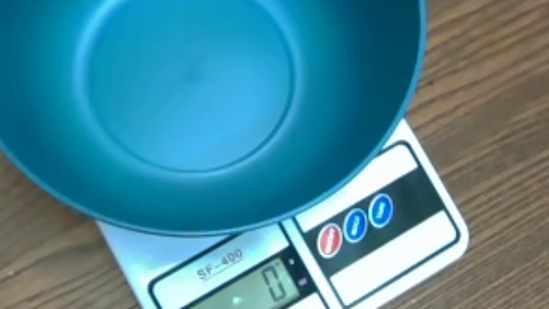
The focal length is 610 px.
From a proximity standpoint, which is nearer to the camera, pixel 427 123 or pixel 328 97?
pixel 328 97

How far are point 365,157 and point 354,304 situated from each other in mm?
100

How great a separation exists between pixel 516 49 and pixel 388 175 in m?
0.115

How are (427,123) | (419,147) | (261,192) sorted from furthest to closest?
1. (427,123)
2. (419,147)
3. (261,192)

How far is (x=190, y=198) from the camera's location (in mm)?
262

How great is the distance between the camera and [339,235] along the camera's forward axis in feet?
0.938

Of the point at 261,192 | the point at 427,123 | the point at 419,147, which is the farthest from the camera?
the point at 427,123

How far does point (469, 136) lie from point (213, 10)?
149 millimetres

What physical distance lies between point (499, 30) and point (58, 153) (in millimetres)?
247

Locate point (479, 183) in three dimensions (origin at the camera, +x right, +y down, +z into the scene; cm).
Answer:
(10.4, 1.5, 32.3)

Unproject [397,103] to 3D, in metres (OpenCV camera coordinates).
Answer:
(0.043, -0.018, 0.221)

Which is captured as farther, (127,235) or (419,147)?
(419,147)

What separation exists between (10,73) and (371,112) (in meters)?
0.143

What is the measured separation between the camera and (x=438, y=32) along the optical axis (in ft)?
1.131

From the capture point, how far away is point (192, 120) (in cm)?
28.0

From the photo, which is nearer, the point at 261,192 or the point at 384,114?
the point at 384,114

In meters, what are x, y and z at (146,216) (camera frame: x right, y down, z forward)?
(-0.050, 0.024, 0.230)

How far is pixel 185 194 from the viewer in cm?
26.3

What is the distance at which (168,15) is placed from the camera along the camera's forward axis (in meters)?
0.290

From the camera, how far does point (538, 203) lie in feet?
1.061

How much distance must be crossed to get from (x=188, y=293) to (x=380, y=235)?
94 mm

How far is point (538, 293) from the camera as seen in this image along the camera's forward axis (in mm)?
310

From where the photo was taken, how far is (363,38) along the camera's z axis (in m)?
0.262
